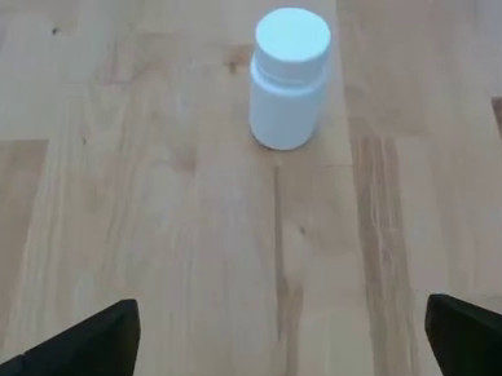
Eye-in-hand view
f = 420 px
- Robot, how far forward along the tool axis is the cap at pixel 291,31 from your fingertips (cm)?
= 12
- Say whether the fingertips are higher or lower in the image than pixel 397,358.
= higher
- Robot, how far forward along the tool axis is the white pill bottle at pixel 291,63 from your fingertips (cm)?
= 11
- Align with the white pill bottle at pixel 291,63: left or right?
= right
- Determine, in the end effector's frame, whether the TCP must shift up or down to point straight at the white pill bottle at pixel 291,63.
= up
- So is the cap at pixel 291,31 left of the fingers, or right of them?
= right
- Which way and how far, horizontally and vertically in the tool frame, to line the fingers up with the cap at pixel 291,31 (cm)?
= right 1, up 8
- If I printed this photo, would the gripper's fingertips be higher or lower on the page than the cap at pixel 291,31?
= lower
